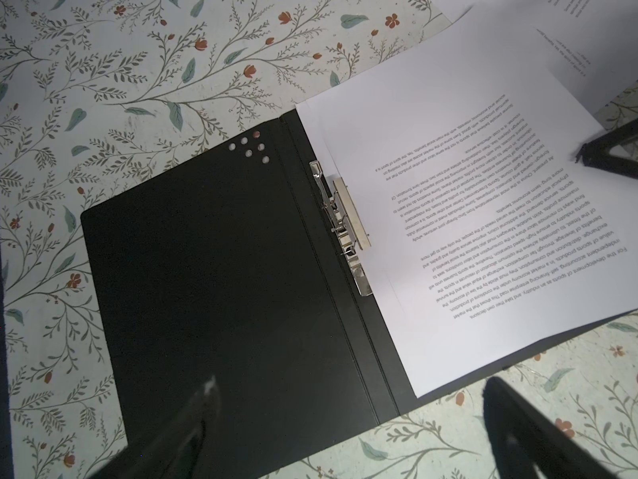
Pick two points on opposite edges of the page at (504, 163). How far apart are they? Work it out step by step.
Actual size ~ 30.8 cm
Endpoints: (449, 27), (572, 327)
Apparent size = sqrt((572 - 449)**2 + (327 - 27)**2) = 324 px
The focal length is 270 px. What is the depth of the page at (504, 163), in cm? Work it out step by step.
Distance from the camera = focal length * actual size / apparent size = 270 * 30.8 / 324 = 25.7 cm
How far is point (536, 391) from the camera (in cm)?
23.7
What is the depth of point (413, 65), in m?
0.291
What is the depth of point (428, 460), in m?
0.237
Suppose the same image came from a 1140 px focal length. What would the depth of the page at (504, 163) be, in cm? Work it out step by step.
Distance from the camera = focal length * actual size / apparent size = 1140 * 30.8 / 324 = 108.4 cm
